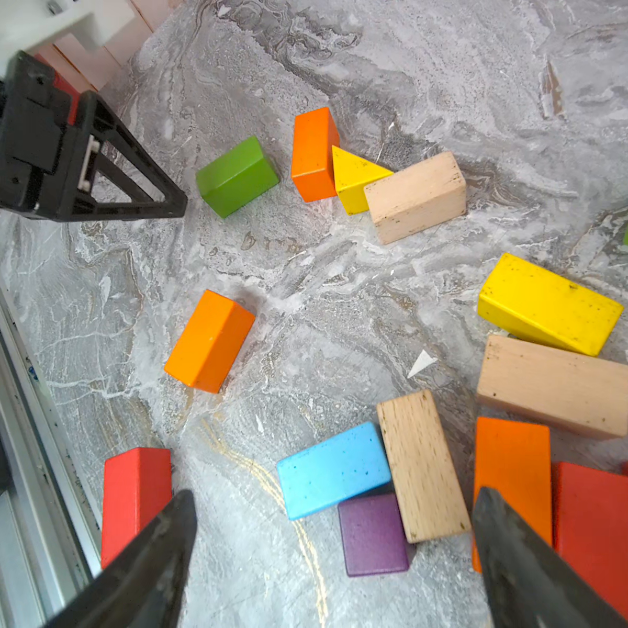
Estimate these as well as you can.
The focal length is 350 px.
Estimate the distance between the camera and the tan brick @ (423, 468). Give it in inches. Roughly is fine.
7 inches or so.
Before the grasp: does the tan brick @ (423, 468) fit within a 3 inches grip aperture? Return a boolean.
True
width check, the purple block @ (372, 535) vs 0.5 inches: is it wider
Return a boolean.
True
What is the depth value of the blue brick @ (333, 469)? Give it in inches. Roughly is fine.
Depth: 7 inches.
